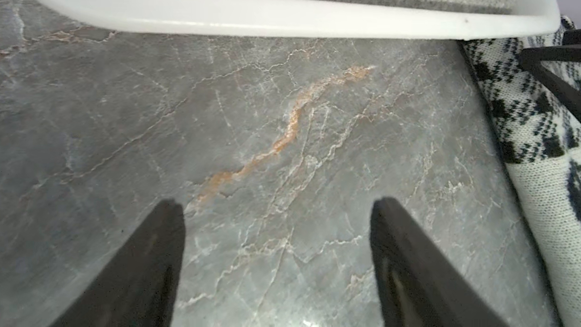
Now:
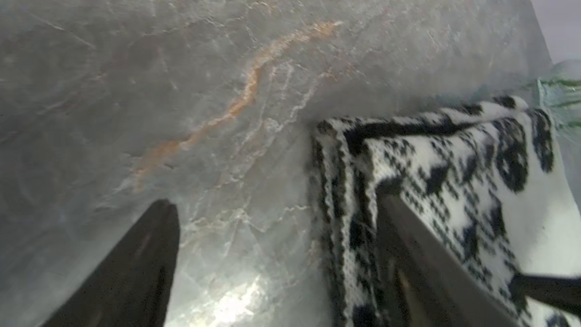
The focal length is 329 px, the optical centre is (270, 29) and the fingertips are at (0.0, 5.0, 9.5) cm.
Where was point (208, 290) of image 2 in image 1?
[257, 312]
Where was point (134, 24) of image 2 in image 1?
[196, 70]
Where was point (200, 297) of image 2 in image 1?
[251, 318]
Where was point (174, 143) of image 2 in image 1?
[228, 174]
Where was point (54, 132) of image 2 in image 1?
[135, 160]
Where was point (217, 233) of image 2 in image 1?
[264, 259]
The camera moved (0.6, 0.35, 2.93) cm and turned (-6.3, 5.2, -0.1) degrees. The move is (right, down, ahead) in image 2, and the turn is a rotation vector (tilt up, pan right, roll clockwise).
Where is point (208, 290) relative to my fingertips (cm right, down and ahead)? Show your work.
Match in image 1: (257, 312)
Lens distortion: small, but non-square pixels can throw off triangulation
Depth by eye ≈ 15.5 cm
Right of the camera ≈ -3.0 cm
Down from the camera ≈ 11.5 cm
From the fingertips = (right, down, depth) - fingertips = (-3.0, 11.5, 15.5) - (0.0, 5.0, 9.5) = (-3.0, 6.5, 6.0) cm
Between the fingers? no
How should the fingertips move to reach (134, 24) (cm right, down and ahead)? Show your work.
Match in image 1: (196, 70)
Lens distortion: small
Corrected for the turn = (196, 70) rotated by (6.3, -5.2, 0.1) degrees = (165, 34)
Shift in x = 165 - 134 = 31 px
Pixels from centre = 165 - 270 = -105 px
Depth = (focal length · move right - pixels from centre · move ahead) / shift = (329 · 0.6 - (-105) · 2.93) / 31 = (197.4 - (-307.65)) / 31 = 505.05 / 31 = 16.3 cm
Right of the camera = (x - centre x) · depth / focal length = (134 - 270) · 16.3 / 329 = -6.7 cm
Down from the camera = (y - centre y) · depth / focal length = (24 - 29) · 16.3 / 329 = -0.2 cm
From the fingertips = (right, down, depth) - fingertips = (-6.7, -0.2, 16.3) - (0.0, 5.0, 9.5) = (-6.7, -5.2, 6.8) cm
Between the fingers? no
